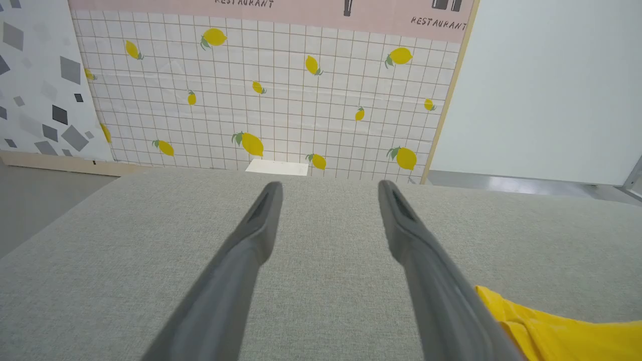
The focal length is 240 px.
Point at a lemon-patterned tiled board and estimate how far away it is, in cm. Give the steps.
Location: (223, 92)
Edge pixels: (90, 85), (442, 109)
Span in the image = sqrt((442 - 90)^2 + (109 - 85)^2) = 353 px
True span: about 125.1 cm
Distance from the camera = focal length * true span / span in the image = 240 * 125.1 / 353 = 85.1 cm
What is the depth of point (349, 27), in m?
0.74
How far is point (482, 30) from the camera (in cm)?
88.6
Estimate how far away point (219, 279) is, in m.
0.07
